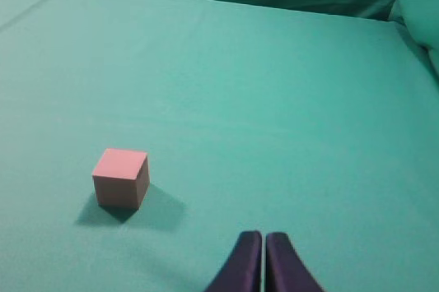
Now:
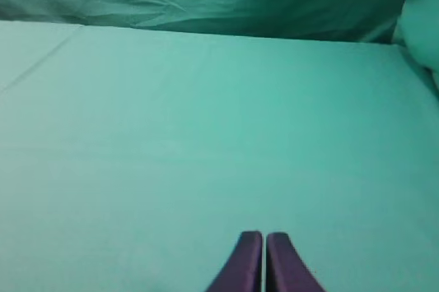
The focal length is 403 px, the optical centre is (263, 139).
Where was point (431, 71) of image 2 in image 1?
[428, 49]
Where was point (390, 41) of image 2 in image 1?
[388, 18]
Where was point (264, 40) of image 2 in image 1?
[260, 8]
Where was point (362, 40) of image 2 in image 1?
[360, 16]
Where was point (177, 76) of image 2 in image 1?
[168, 38]
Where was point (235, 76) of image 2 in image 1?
[228, 42]
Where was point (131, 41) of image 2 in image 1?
[121, 0]
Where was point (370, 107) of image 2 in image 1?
[366, 81]
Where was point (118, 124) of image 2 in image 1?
[105, 82]
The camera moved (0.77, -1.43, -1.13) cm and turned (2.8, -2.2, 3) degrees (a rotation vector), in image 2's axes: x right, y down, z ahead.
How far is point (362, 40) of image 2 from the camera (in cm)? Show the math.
In image 1: (360, 16)
Lens distortion: small
With the camera's turn undone = (360, 16) rotated by (-2.8, 2.2, -3) degrees = (369, 31)
Parallax in y = 31 - 40 = -9 px, too small to triangulate
Estimated depth ~ 74.1 cm
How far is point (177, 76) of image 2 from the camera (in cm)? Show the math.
In image 1: (168, 38)
Lens distortion: small
With the camera's turn undone = (168, 38) rotated by (-2.8, 2.2, -3) degrees = (181, 64)
Parallax in y = 64 - 76 = -12 px
Pixels from centre = 64 - 139 = -75 px
Depth = (focal length * move down - pixels from centre * move ahead) / parallax = (403 * (-1.43) - (-75) * (-1.13)) / (-12) = (-576.29 - 84.75) / (-12) = -661.04 / (-12) = 55.1 cm
